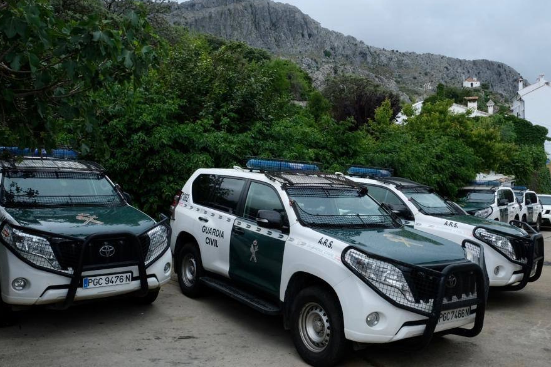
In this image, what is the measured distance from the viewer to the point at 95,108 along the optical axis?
17.5 feet

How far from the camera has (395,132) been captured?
17446mm

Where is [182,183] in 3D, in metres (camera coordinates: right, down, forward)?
(-1.94, -0.01, 10.04)

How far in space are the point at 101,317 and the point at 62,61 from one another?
333 cm

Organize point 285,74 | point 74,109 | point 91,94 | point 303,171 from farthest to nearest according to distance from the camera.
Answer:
point 285,74 → point 303,171 → point 91,94 → point 74,109

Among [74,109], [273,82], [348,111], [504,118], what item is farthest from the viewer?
[504,118]

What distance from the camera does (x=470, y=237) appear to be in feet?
25.0

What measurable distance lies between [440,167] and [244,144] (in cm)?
808

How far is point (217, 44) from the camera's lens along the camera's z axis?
77.7 m

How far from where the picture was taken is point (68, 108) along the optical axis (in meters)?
4.67

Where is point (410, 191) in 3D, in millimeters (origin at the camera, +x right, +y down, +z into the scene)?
(2524, 148, 9179)

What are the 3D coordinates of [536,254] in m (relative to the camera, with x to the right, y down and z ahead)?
(3.93, 1.07, 7.42)

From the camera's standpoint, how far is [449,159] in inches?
651

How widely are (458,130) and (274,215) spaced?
19.6 m

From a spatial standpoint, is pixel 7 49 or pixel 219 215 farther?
pixel 219 215

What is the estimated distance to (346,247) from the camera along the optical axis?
4.63m

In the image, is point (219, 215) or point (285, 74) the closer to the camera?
point (219, 215)

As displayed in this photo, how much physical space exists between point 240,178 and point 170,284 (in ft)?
7.94

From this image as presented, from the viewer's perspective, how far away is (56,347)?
16.4 feet

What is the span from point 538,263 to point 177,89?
28.1 feet

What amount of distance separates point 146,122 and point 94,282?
522 cm

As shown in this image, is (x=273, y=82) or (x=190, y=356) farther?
(x=273, y=82)

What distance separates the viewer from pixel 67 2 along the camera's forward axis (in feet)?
74.7
